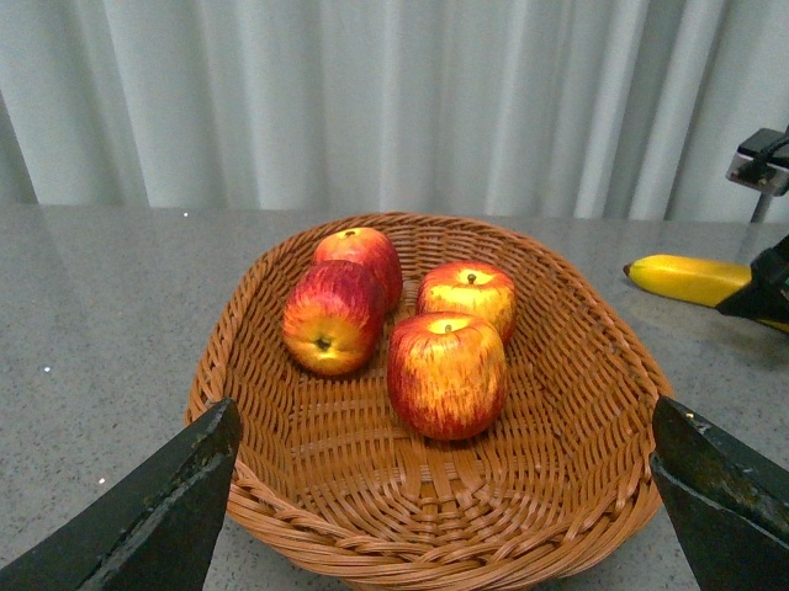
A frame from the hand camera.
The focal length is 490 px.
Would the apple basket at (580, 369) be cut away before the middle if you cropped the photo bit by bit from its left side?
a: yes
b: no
b
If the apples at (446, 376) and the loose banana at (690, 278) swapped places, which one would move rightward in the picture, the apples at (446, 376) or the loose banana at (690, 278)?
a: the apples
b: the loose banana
a
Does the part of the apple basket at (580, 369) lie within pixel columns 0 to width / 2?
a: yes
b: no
b
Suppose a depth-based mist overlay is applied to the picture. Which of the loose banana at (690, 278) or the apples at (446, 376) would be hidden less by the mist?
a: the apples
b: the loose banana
a
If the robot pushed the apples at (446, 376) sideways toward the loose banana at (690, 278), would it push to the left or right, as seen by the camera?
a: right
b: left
a
